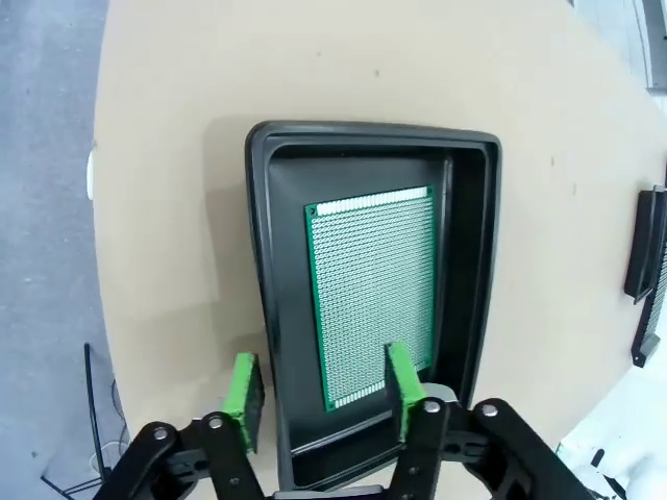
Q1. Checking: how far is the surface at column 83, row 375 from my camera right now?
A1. 0.878 m

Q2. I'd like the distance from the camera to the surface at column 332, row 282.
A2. 0.189 m

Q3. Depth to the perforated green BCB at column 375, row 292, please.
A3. 0.204 m

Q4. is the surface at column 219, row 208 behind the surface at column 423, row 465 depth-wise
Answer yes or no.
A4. yes

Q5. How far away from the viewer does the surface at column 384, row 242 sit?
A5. 0.199 m

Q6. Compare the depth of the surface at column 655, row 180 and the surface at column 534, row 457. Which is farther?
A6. the surface at column 655, row 180

